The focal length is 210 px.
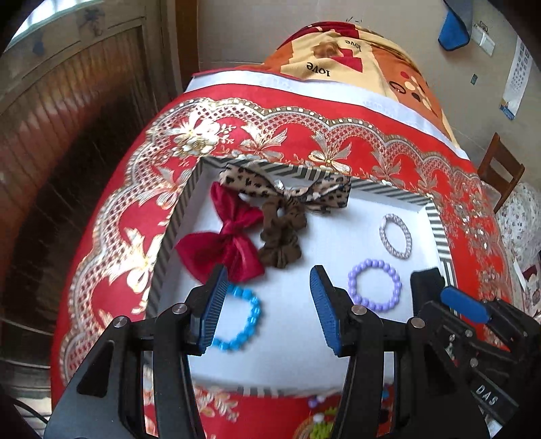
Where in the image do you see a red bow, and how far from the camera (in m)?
[227,243], 0.191 m

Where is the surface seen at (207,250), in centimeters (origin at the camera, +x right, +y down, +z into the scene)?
(-5.2, 2.5, 17.3)

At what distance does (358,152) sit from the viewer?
307mm

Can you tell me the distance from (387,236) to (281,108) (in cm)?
25.7

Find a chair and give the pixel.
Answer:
(500, 169)

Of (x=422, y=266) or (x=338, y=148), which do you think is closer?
(x=422, y=266)

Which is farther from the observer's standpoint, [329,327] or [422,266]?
[422,266]

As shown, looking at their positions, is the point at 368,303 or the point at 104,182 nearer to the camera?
the point at 368,303

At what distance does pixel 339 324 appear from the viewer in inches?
2.80

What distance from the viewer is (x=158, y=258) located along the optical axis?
0.159 metres

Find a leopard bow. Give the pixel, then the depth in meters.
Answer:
(250, 182), 0.212 meters

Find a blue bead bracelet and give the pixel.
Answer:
[252,314]

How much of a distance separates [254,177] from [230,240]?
69 millimetres

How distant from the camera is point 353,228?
0.237m

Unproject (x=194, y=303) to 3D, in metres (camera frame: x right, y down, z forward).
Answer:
(-0.032, 0.036, 0.083)

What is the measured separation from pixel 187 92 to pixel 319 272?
1.342 feet

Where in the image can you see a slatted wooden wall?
[68,152]

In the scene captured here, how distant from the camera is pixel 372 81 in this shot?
329mm

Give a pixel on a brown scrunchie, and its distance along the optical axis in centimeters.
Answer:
[282,236], 20.0 centimeters

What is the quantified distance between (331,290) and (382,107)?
1.302 ft

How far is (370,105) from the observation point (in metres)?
0.319

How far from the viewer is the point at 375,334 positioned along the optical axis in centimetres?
6.0

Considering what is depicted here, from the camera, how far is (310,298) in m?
0.190
